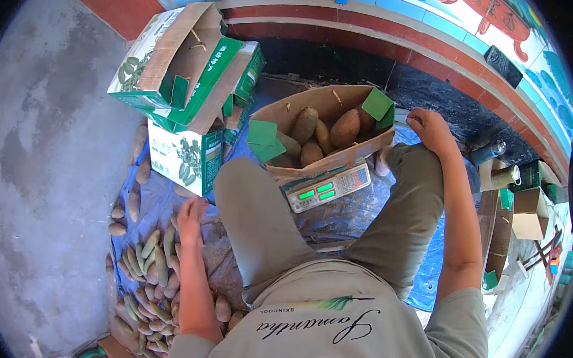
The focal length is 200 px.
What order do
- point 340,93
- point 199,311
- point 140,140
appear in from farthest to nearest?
1. point 140,140
2. point 340,93
3. point 199,311

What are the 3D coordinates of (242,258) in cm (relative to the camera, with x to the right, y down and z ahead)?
(-9.7, 17.8, 42.3)

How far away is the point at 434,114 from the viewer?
0.963 ft

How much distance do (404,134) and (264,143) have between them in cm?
63.5

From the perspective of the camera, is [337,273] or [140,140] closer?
[337,273]

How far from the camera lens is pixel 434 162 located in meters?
0.307

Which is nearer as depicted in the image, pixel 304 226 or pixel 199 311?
pixel 199 311

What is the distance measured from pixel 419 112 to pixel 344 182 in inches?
16.95

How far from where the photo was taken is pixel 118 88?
381 millimetres

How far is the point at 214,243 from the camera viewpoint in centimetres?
79.2

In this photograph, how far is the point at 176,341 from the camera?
0.702 ft

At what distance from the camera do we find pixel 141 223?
2.741 feet

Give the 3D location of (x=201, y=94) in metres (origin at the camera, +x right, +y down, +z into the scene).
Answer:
(-0.250, -0.255, 0.530)

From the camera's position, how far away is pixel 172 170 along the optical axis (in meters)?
0.732

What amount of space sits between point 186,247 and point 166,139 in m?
0.497

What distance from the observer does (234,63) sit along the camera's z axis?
62.4 centimetres

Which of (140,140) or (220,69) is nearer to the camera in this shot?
(220,69)

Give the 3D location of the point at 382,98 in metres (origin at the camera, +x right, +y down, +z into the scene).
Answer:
(0.253, -0.213, 0.459)

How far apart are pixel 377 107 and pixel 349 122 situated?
0.090 metres

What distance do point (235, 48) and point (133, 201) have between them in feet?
2.868

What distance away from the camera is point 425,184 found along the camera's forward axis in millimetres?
313

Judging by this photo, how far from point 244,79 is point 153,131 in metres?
0.431

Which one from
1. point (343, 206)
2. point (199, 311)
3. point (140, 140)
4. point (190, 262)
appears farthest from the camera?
point (140, 140)
